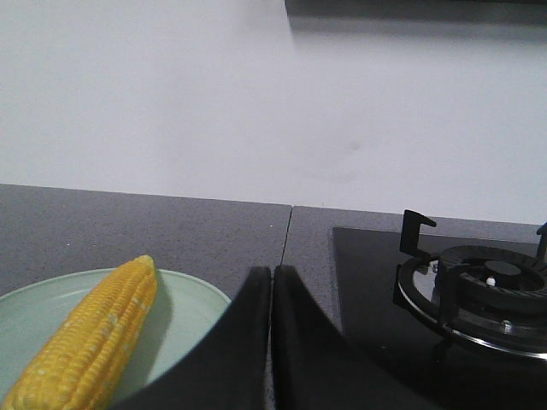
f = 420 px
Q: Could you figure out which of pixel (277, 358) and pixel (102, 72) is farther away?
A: For pixel (277, 358) versus pixel (102, 72), the deeper object is pixel (102, 72).
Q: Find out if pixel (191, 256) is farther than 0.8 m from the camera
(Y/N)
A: N
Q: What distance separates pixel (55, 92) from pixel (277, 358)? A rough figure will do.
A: The 3D distance between pixel (55, 92) and pixel (277, 358) comes to 0.68 m.
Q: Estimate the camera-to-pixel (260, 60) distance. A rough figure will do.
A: Pixel (260, 60) has a depth from the camera of 0.62 m.
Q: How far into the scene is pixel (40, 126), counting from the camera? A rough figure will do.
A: Relative to the camera, pixel (40, 126) sits at a depth of 0.67 m.
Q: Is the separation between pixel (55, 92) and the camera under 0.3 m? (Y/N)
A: N
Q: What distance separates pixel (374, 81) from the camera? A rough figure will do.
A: From the viewpoint of this photo, pixel (374, 81) is 0.61 m away.
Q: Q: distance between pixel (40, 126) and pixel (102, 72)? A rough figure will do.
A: A string stretched from pixel (40, 126) to pixel (102, 72) would measure 0.14 m.
